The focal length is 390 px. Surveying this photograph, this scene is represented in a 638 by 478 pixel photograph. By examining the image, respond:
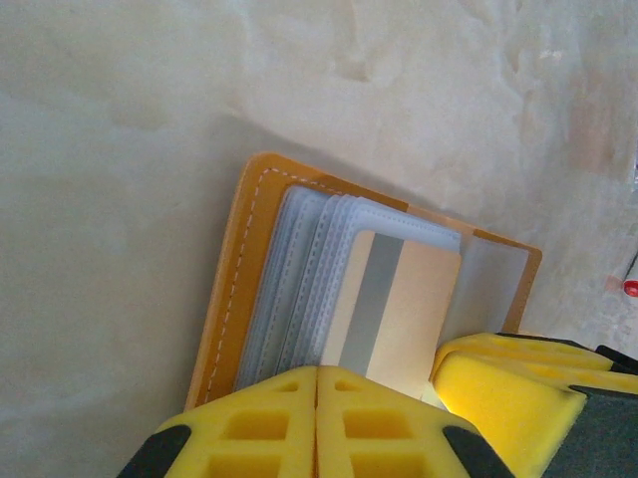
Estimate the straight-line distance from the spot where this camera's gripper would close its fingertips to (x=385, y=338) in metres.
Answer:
0.022

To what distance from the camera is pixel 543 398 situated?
0.353 feet

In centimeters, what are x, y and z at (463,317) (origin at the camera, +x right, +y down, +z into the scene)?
(5.6, 2.8, 14.6)

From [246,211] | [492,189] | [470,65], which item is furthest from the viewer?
[492,189]

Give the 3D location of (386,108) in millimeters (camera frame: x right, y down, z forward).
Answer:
(21, -38, 111)

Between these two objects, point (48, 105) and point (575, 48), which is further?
point (575, 48)

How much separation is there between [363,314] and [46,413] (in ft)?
0.215

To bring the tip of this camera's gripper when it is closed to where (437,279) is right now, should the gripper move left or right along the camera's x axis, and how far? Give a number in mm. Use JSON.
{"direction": "right", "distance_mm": 35}

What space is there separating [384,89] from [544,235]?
0.478 ft

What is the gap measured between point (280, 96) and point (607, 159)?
253 millimetres

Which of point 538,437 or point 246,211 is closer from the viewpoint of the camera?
point 246,211

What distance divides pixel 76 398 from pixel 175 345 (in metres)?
0.020

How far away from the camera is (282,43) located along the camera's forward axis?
86mm

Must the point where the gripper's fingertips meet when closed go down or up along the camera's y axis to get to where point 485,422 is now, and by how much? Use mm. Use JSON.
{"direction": "down", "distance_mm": 20}

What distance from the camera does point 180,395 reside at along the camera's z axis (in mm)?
87

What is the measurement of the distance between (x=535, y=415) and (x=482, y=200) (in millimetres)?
81

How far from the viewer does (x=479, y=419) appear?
11.9 cm

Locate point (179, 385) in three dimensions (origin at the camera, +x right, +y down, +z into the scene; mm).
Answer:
(-29, 32, 87)

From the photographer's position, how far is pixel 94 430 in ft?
0.251

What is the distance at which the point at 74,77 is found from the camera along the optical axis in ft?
0.208

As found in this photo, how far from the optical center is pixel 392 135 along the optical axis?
0.115 metres

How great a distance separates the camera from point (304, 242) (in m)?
0.083

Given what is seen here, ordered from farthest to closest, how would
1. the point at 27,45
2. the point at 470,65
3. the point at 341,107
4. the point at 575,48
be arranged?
the point at 575,48 > the point at 470,65 > the point at 341,107 > the point at 27,45

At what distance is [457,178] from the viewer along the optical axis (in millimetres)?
141

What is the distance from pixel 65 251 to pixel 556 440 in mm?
127

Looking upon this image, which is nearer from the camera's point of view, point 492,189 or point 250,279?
point 250,279

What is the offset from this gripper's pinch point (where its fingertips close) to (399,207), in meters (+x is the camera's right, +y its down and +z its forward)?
(0.025, -0.045, 0.025)
